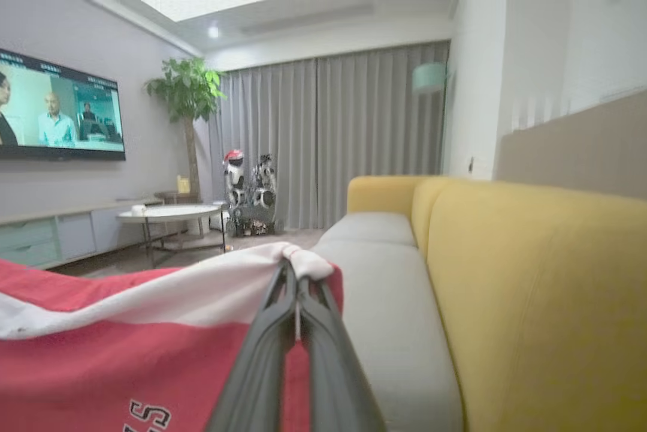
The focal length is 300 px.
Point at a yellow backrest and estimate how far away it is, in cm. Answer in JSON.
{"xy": [551, 258], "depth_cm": 38.8}
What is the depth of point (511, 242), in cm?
44.9
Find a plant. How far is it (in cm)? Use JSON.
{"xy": [187, 87], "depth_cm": 314.3}
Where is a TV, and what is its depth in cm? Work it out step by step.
Location: (35, 108)
Opposite edges: (30, 158), (32, 58)
Size in pixels = √((32 - 30)² + (158 - 58)²) = 100 px
Real size ≈ 71.1 cm
Distance from the camera = focal length × real size / size in pixels = 300 × 71.1 / 100 = 213.3 cm
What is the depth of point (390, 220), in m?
2.28
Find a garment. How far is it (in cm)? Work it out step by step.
Location: (56, 129)
Opposite edges: (57, 116), (57, 146)
Size in pixels = 146 - 116 = 30 px
Real size ≈ 22.3 cm
Distance from the camera = focal length × real size / size in pixels = 300 × 22.3 / 30 = 223.0 cm
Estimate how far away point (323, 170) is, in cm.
376.3
